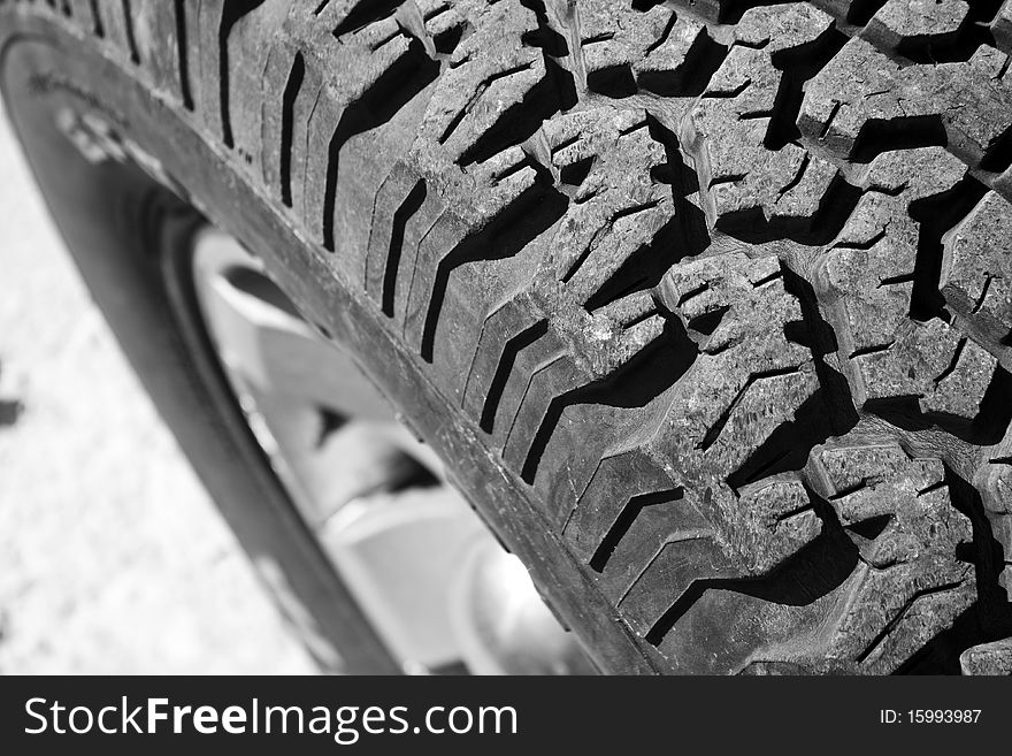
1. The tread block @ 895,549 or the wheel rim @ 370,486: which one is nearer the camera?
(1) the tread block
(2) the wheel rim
1
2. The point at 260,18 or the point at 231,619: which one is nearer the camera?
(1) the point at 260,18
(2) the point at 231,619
1
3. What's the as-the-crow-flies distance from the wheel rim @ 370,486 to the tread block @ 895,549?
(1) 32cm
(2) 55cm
1
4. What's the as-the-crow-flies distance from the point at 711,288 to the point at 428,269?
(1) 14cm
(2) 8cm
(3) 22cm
2
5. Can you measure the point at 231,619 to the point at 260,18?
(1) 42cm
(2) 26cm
1
